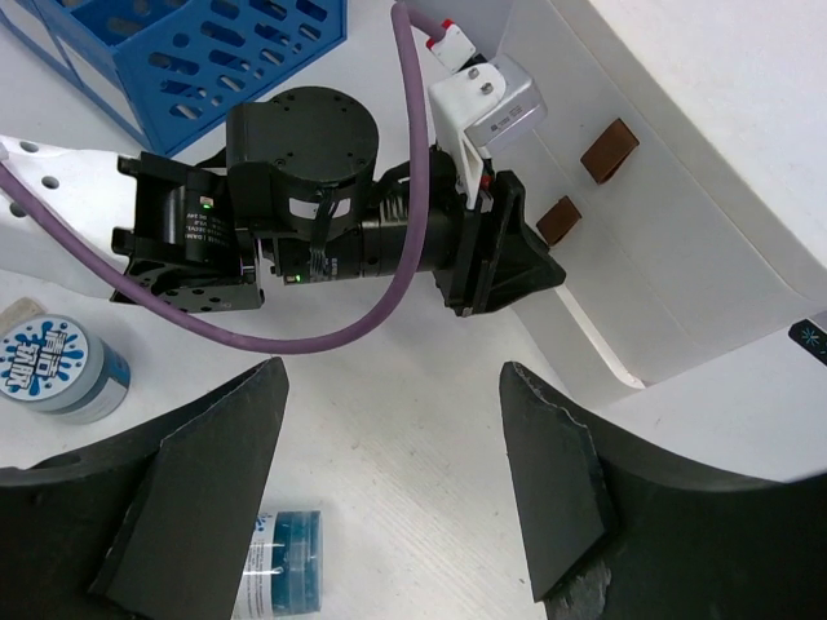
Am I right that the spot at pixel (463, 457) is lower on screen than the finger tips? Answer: yes
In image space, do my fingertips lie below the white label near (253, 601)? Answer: no
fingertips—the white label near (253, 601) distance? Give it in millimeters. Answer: ~243 millimeters
